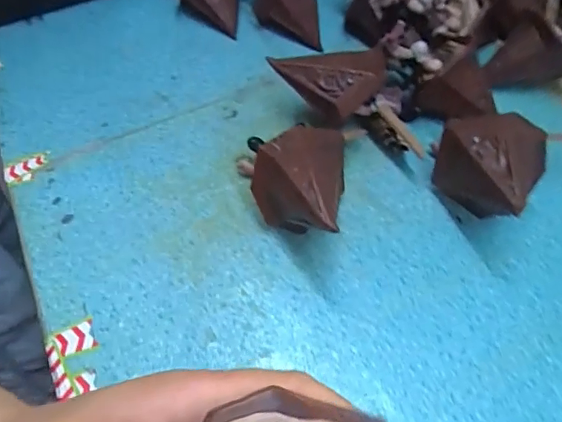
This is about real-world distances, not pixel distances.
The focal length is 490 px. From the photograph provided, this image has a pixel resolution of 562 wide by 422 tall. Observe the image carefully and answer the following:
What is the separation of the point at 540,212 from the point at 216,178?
0.216 m

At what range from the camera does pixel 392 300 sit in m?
0.285

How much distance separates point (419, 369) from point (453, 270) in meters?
0.067

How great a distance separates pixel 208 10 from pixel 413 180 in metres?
0.242

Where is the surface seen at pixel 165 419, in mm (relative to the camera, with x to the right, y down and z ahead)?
(-36, 66, 156)

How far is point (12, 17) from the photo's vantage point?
440 mm

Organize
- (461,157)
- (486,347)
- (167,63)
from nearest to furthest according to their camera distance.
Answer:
(486,347) < (461,157) < (167,63)

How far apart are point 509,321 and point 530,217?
8.0 cm

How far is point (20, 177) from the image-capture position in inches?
13.25

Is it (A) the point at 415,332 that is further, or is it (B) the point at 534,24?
(B) the point at 534,24

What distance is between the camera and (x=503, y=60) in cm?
37.4

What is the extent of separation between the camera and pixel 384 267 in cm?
29.7

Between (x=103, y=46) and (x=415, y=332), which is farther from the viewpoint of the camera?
(x=103, y=46)

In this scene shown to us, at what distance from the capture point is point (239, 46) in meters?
0.434

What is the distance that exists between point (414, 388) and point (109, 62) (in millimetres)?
343

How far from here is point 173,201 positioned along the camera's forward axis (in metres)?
0.325

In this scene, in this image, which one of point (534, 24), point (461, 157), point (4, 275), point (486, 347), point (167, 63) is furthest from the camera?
point (4, 275)

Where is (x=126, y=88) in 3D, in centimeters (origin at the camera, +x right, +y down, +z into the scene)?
(-12.3, -9.8, 39.2)

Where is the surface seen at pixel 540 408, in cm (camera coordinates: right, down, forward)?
(13.2, 10.0, 25.0)

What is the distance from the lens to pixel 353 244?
30.6cm

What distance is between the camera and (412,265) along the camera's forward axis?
29.8cm

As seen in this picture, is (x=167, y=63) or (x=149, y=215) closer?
(x=149, y=215)

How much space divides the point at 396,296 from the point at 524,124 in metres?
0.126
